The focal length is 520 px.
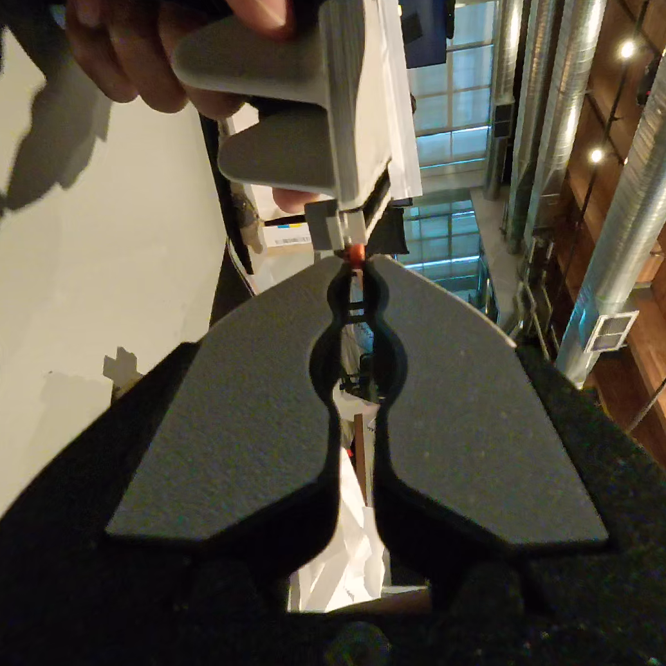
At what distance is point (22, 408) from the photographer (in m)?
0.169

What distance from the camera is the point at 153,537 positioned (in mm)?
67

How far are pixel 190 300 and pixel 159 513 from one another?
24.3 cm

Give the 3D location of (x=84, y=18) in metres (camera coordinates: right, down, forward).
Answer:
(-0.085, -0.109, 0.176)

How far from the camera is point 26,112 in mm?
181

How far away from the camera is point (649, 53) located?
3942 millimetres

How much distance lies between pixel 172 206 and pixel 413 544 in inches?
10.20

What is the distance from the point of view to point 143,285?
251mm

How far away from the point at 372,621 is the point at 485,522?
0.066ft

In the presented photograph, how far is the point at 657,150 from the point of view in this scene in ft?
10.081

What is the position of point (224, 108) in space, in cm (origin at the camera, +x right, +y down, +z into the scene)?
(-4.1, -8.6, 19.5)

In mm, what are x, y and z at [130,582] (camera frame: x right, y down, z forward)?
(-23, 28, 62)

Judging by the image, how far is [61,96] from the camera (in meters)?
0.202

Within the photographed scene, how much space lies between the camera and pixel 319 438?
0.256ft

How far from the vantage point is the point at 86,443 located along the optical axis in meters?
0.079
